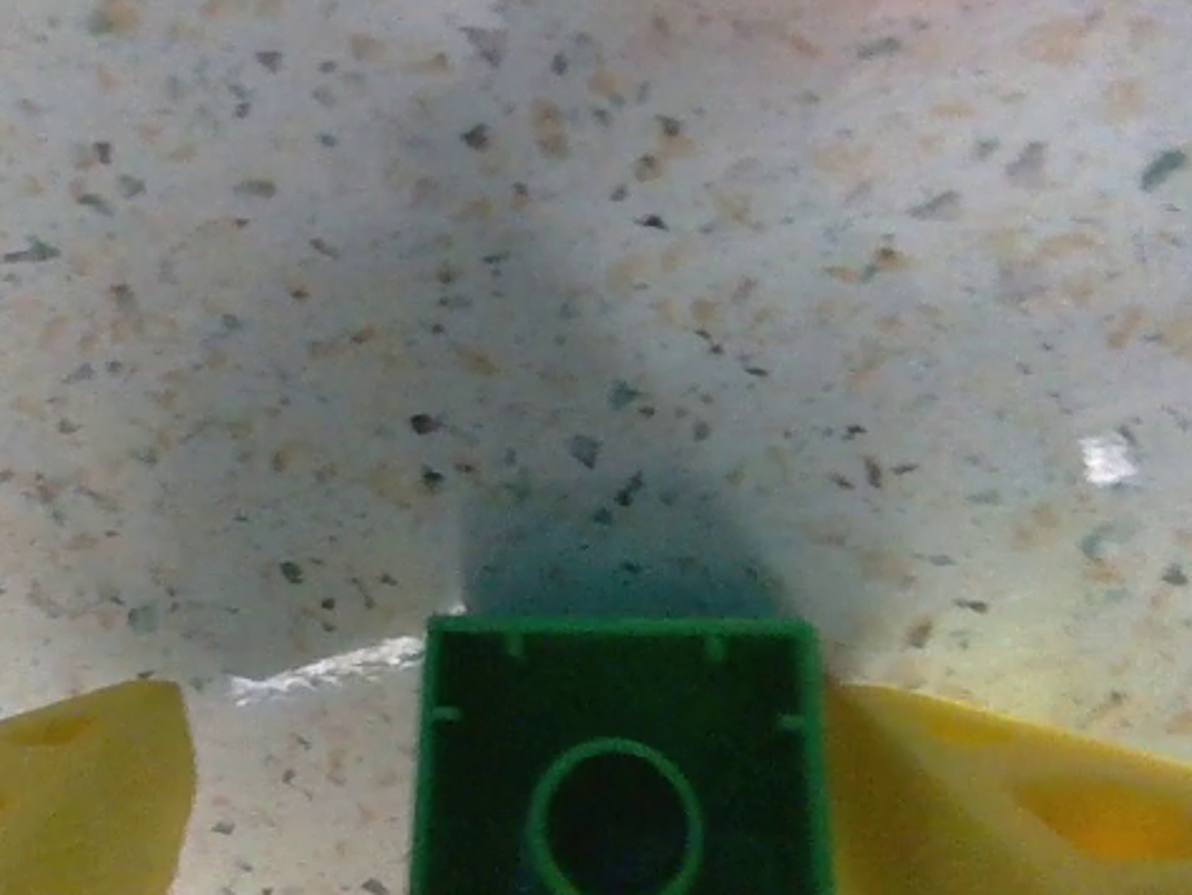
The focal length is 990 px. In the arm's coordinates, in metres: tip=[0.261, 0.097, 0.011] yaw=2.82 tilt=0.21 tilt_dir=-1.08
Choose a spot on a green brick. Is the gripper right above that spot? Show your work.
Green brick: pixel (622, 783)
Spot straight below the gripper: (501, 730)
Gap right in the image ≈ 0.012 m
Gap up in the image ≈ 0.003 m
Image right, in the arm's axes = (cos(yaw), sin(yaw)) = (cos(2.82), sin(2.82)) = (-0.949, 0.316)
Image up, in the arm's axes = (-sin(yaw), cos(yaw)) = (-0.316, -0.949)
Move = gap right × image right + gap up × image up = 0.012 × (-0.949, 0.316) + 0.003 × (-0.316, -0.949) = (-0.012, 0.001) m
New position = tip + move = (0.261, 0.097) + (-0.012, 0.001) = (0.249, 0.098) m
Distance to move = √((-0.012)² + 0.001²) = 0.012 m
Lined up (within 0.02 m)? 0.012 < 0.02, so yes
